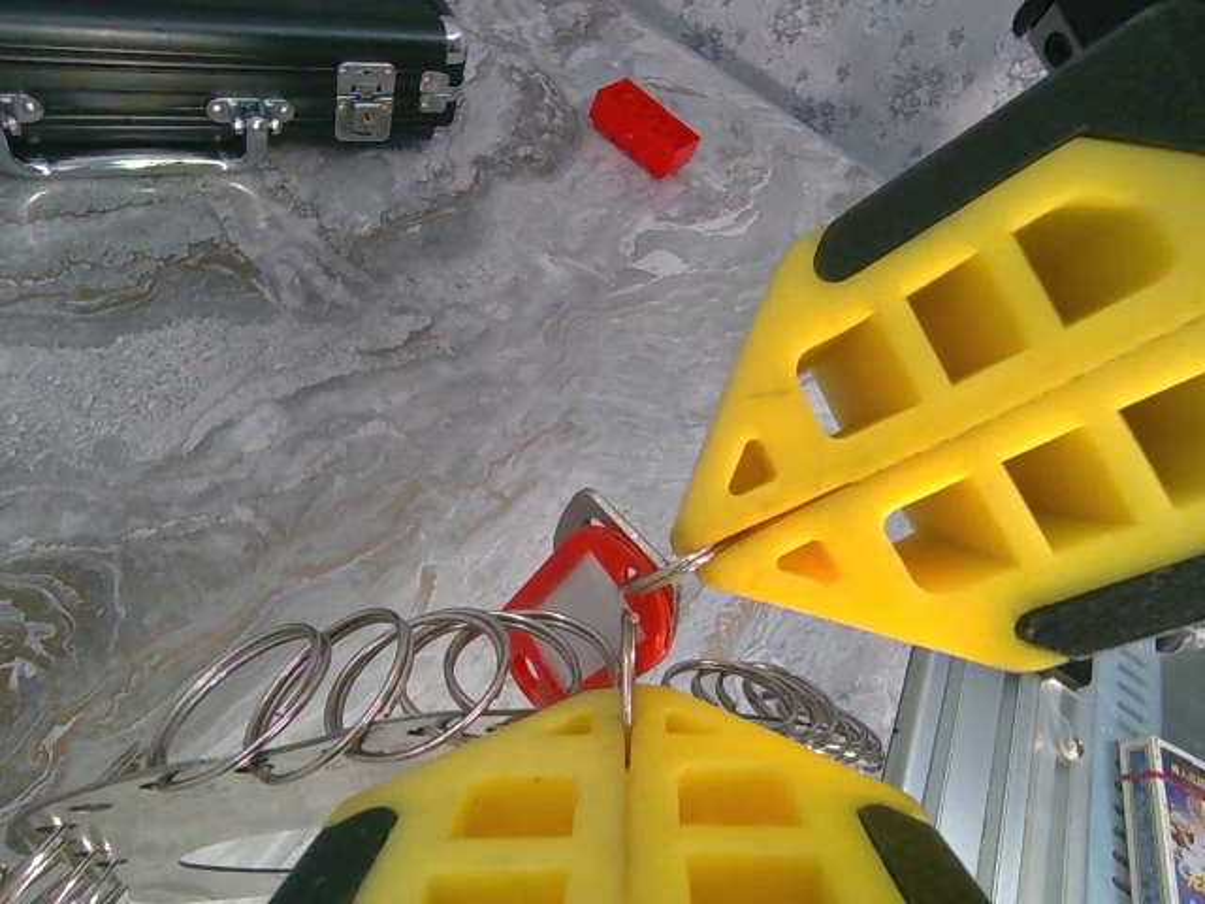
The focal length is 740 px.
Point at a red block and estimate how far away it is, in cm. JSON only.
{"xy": [626, 112], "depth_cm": 45.1}
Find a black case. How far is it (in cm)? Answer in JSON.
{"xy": [106, 74], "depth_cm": 29.1}
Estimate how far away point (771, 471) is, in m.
0.083
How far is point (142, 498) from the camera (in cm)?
25.9
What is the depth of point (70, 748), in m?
0.216
